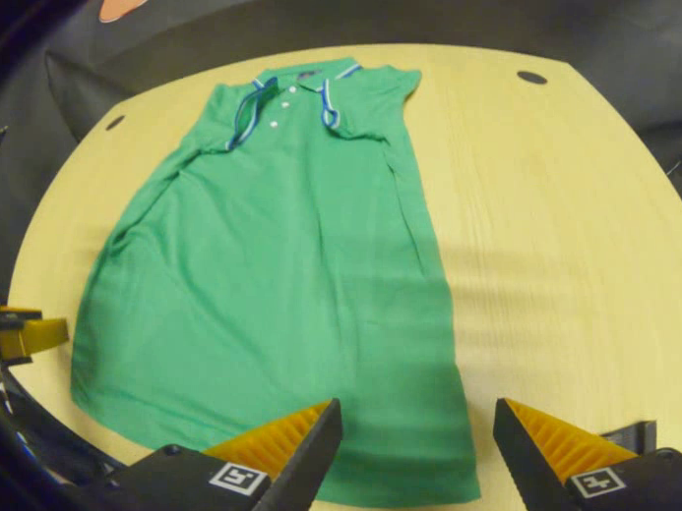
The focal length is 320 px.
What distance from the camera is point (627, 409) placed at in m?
0.130

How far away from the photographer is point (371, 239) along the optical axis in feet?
0.793

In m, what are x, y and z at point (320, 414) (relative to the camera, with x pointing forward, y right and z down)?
(0.131, -0.014, 0.084)

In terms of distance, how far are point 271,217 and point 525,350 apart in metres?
0.233

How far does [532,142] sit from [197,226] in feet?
1.196

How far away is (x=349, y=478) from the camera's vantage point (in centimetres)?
15.1

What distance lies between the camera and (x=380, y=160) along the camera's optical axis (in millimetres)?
290

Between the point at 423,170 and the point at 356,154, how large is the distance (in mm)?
70

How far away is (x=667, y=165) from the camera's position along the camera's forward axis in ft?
1.316

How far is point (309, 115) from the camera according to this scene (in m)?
0.356

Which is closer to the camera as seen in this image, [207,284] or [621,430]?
[621,430]

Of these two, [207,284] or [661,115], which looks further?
[661,115]

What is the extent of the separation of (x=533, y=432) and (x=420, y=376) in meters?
0.097

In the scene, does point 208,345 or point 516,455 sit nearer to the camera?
point 516,455

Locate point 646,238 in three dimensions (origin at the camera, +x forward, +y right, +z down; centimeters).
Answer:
(19.6, 28.9, -2.4)

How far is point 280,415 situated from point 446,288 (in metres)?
0.153

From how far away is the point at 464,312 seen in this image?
0.201m

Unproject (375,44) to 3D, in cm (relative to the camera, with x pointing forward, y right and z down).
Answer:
(49.7, 3.2, -48.1)

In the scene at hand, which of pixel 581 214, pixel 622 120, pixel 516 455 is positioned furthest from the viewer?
pixel 622 120

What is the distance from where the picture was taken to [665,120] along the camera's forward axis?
0.317 meters

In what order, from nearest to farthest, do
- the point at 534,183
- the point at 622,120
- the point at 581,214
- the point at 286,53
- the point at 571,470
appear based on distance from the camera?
the point at 571,470
the point at 581,214
the point at 534,183
the point at 622,120
the point at 286,53

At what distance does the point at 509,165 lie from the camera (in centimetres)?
26.8

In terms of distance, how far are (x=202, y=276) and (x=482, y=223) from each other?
0.238 meters
